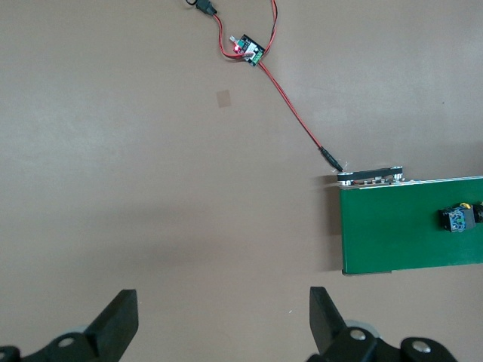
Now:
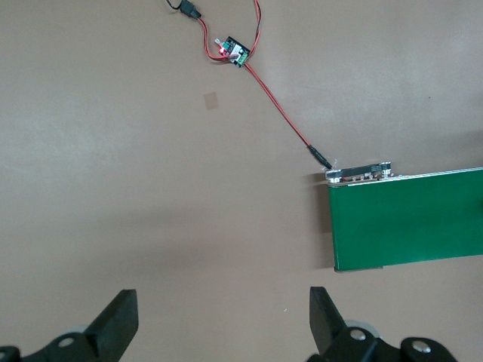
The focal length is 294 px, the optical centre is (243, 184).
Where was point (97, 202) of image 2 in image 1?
[105, 197]
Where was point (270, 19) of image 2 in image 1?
[286, 19]
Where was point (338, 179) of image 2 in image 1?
[350, 181]
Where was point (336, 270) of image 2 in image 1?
[344, 273]
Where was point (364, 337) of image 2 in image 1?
on the gripper
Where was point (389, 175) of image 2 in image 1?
[400, 179]
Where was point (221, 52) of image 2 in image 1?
[236, 50]
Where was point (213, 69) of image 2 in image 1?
[227, 66]
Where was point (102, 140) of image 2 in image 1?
[112, 135]
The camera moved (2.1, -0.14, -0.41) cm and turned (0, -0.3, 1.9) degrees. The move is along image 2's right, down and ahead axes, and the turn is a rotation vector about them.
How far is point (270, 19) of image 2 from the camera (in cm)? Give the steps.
In image 1: (286, 19)
Lens distortion: small
Corrected for the turn = (286, 19) rotated by (0, 0.3, -1.9) degrees = (282, 18)
Shift in x = 282 - 270 = 12 px
Pixels from centre = 282 - 243 = 39 px
Depth = (focal length * move right - pixels from centre * move ahead) / shift = (294 * 2.1 - 39 * (-0.41)) / 12 = (617.4 - (-15.99)) / 12 = 633.39 / 12 = 52.8 cm
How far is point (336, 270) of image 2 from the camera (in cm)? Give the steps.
In image 1: (344, 273)
Lens distortion: small
Corrected for the turn = (344, 273) rotated by (0, 0.3, -1.9) degrees = (349, 270)
Shift in x = 349 - 336 = 13 px
Pixels from centre = 349 - 243 = 106 px
Depth = (focal length * move right - pixels from centre * move ahead) / shift = (294 * 2.1 - 106 * (-0.41)) / 13 = (617.4 - (-43.46)) / 13 = 660.86 / 13 = 50.8 cm
